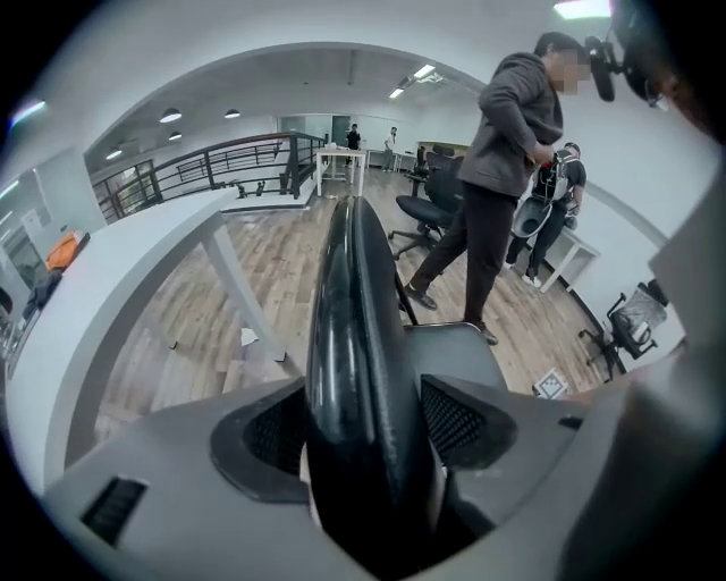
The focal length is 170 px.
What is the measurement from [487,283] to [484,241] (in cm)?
21.3

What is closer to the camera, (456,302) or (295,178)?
(456,302)

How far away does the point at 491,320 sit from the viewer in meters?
1.122

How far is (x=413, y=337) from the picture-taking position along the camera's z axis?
1.660 feet

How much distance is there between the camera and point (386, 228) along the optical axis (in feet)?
6.431

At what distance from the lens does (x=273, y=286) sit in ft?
3.749

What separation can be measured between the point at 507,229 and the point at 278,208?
2.642 meters

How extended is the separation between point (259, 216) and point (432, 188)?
2270mm

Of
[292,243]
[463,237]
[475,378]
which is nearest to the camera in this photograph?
[475,378]

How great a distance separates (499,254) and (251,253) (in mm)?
1838

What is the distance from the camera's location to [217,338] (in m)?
0.809

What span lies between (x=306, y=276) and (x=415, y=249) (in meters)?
1.107

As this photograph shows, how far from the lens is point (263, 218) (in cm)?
195.6

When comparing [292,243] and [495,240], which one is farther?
[292,243]

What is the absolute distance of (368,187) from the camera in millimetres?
3487

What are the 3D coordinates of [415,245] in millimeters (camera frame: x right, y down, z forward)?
(455, -443, 1516)

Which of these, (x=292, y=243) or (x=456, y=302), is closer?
(x=456, y=302)

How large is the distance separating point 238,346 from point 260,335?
367mm

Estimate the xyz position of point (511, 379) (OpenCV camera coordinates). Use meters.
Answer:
(0.884, 0.526, 0.799)

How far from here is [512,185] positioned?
0.474 meters

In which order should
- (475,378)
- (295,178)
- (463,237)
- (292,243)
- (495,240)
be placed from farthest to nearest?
(295,178) → (292,243) → (463,237) → (495,240) → (475,378)

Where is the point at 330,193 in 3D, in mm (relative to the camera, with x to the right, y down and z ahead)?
(-651, -1835, 2844)

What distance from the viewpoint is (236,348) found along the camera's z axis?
2.603 ft
